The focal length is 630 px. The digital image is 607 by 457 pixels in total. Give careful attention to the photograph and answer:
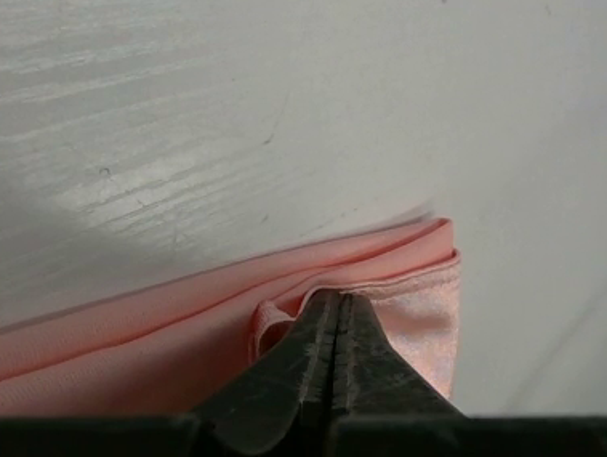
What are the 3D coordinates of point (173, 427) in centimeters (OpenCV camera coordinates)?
(-0.7, 1.1, 3.6)

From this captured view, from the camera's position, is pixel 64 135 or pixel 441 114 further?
pixel 441 114

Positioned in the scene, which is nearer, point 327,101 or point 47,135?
point 47,135

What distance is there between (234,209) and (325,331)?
0.03 meters

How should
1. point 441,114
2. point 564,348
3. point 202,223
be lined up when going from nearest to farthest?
point 202,223 → point 441,114 → point 564,348

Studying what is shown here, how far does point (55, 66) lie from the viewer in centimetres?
10.1

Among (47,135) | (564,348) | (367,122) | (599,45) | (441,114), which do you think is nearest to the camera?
(47,135)

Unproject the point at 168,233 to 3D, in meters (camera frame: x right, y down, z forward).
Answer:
(-0.025, 0.001, 0.123)

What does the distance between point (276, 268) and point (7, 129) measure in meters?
0.06

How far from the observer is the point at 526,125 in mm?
213

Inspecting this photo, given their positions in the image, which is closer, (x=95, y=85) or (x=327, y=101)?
(x=95, y=85)

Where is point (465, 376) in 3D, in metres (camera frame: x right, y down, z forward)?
(0.059, 0.054, 0.224)

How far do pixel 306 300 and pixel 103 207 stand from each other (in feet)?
0.18

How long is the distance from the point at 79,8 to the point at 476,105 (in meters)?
0.12

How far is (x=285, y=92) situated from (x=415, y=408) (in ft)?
0.26

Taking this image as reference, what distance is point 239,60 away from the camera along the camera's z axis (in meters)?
0.12

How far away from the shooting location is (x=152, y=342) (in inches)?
4.91

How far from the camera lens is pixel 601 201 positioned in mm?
283

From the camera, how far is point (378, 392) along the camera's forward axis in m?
0.09

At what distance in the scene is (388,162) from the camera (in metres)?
0.16

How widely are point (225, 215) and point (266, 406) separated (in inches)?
2.21

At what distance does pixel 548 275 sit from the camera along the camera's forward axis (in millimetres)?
258

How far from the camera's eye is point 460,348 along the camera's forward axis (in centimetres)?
21.7
